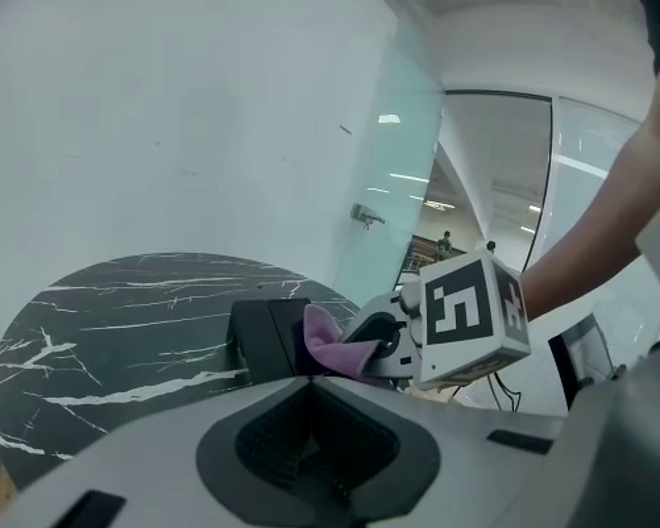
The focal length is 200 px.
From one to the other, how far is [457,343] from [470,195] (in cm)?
410.8

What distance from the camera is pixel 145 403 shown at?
13.2 cm

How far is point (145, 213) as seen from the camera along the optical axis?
487mm

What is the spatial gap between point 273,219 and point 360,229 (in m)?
0.484

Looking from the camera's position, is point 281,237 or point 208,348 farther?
point 281,237

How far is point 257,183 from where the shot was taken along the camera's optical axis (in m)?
0.732

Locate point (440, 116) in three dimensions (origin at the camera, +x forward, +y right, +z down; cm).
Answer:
(138.8, 94.0, -124.4)

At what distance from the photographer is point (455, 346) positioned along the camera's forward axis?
0.370 ft

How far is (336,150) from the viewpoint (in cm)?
92.7

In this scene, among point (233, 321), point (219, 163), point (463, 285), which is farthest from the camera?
point (219, 163)

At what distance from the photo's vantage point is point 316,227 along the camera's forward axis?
98.1 centimetres

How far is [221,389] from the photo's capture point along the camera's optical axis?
0.647 ft

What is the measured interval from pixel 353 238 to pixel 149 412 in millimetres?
1121

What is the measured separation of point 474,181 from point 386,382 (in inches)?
158.44

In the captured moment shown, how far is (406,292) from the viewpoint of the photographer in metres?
0.173

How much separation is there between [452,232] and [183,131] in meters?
5.052

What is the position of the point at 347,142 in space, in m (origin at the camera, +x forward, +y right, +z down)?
(0.950, 0.096, -0.621)

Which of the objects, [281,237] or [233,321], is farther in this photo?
[281,237]

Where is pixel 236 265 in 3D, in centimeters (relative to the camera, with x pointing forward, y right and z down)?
(63.0, -31.6, 0.1)

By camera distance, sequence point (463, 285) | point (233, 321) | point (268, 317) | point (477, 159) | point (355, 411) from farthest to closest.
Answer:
point (477, 159) → point (268, 317) → point (233, 321) → point (463, 285) → point (355, 411)

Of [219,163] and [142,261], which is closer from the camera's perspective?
[142,261]

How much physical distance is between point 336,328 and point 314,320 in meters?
0.032

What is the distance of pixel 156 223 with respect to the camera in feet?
1.703
